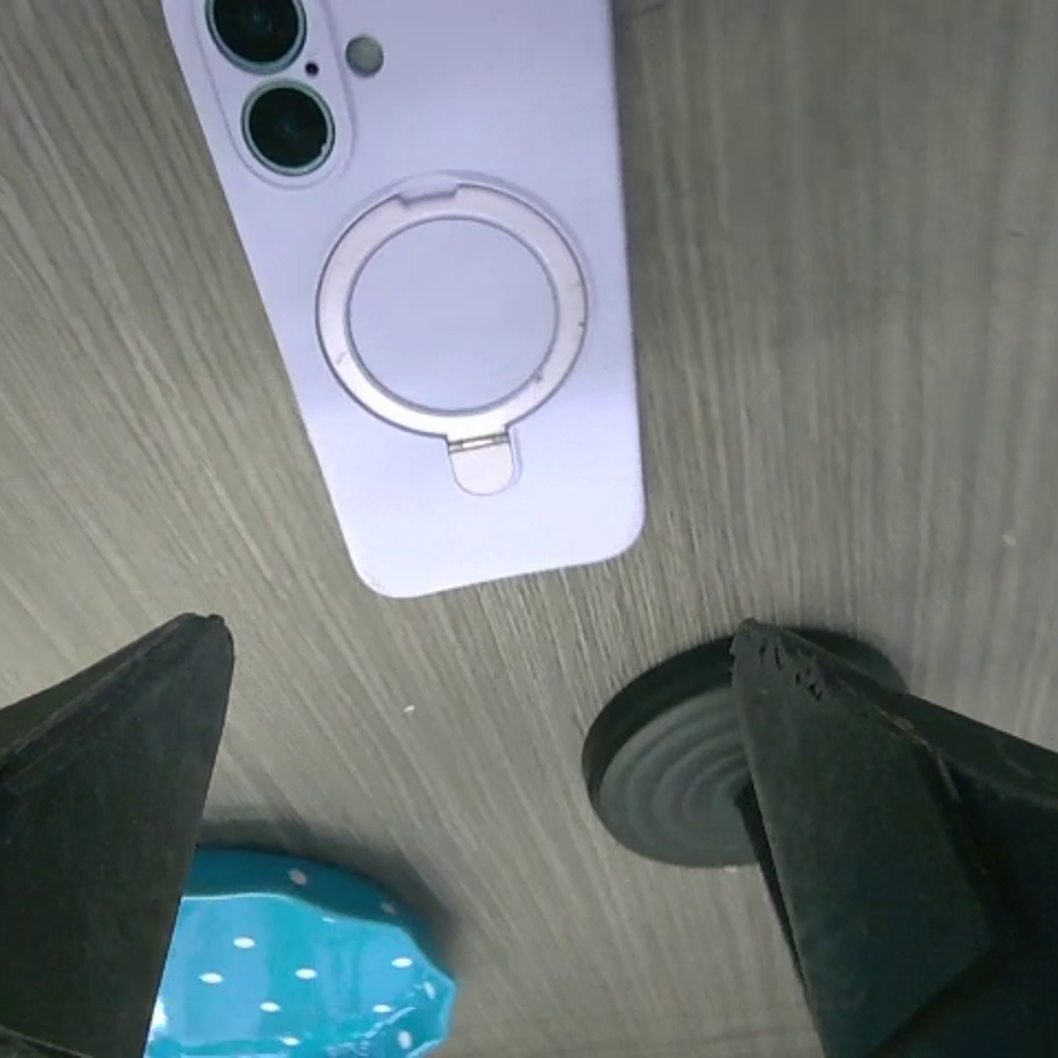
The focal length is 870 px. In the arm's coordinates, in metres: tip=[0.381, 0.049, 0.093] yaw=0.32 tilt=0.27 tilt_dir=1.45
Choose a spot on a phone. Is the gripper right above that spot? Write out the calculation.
Phone: at (417, 153)
Going straight down, the gripper lands at: (449, 449)
Offset right in the image ≈ -0.004 m
Offset up in the image ≈ 0.065 m
Image right, in the arm's axes = (cos(yaw), sin(yaw)) = (cos(0.32), sin(0.32)) = (0.949, 0.315)
Image up, in the arm's axes = (-sin(yaw), cos(yaw)) = (-0.315, 0.949)
Move = offset right · image right + offset up · image up = -0.004 · (0.949, 0.315) + 0.065 · (-0.315, 0.949) = (-0.024, 0.060) m
Target = tip + move = (0.381, 0.049) + (-0.024, 0.060) = (0.357, 0.109) m
Distance to move = √((-0.024)² + 0.060²) = 0.065 m
Lined up (within 0.02 m)? 0.065 ≥ 0.02, so no
